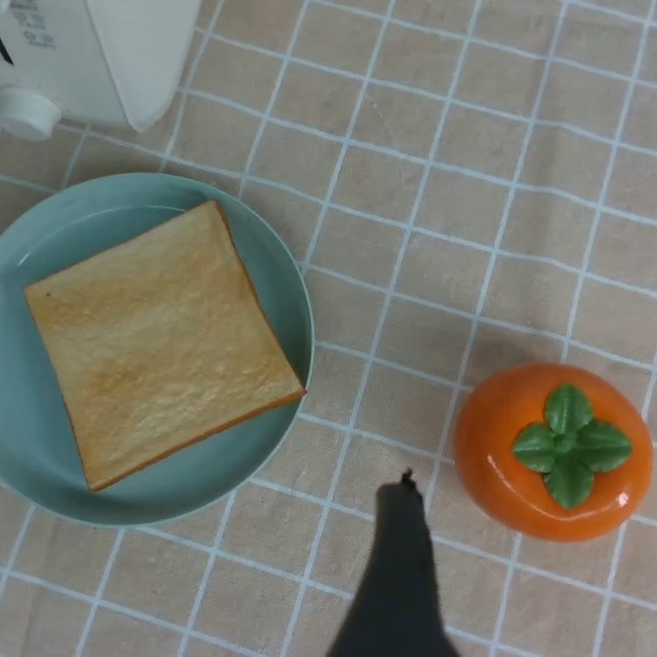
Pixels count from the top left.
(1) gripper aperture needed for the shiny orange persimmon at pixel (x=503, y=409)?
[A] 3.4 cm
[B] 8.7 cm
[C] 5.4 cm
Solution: [B]
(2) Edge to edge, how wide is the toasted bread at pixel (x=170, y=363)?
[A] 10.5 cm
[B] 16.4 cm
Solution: [A]
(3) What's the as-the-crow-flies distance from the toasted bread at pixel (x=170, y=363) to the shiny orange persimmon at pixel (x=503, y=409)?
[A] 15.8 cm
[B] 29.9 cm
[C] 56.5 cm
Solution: [A]
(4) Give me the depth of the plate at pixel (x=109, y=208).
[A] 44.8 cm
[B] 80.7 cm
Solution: [A]
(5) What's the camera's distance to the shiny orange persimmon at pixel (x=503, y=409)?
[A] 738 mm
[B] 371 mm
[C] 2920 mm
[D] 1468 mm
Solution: [B]
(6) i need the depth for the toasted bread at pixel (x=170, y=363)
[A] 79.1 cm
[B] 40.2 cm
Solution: [B]
